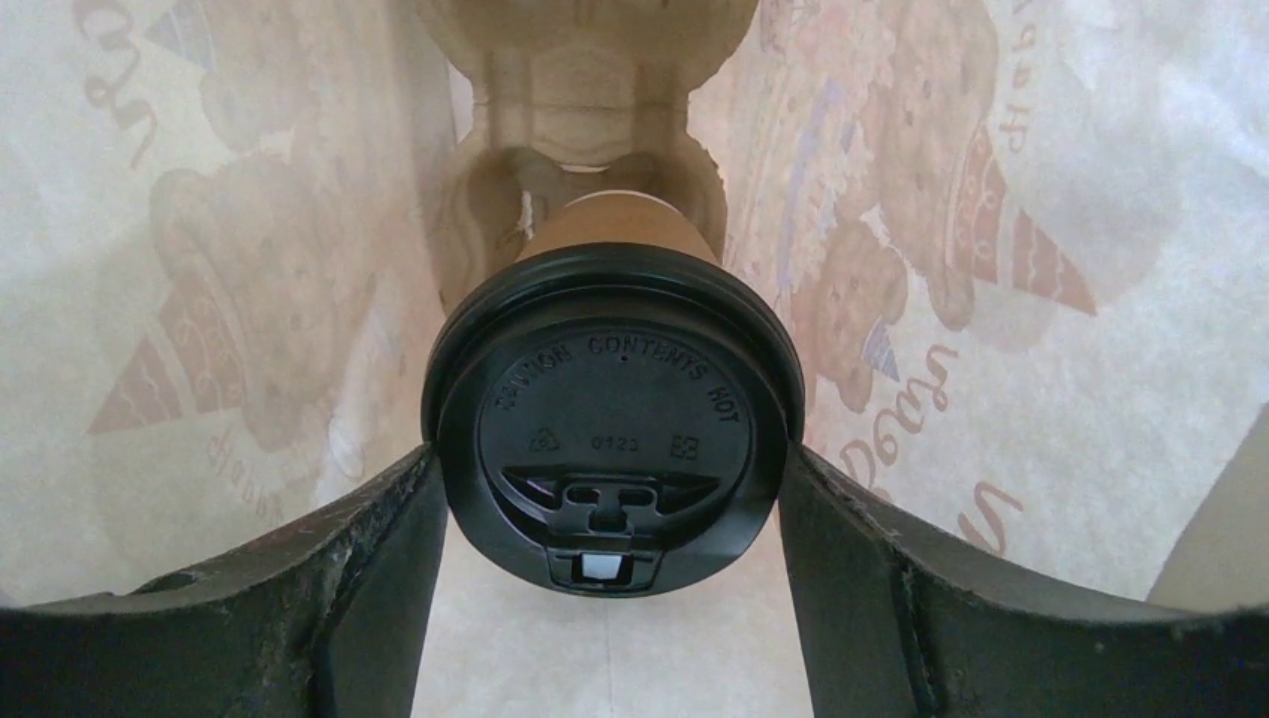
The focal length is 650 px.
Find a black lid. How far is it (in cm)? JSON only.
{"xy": [614, 388], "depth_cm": 13.4}
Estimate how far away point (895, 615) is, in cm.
8.2
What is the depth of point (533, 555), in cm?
15.2
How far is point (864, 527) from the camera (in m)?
0.094
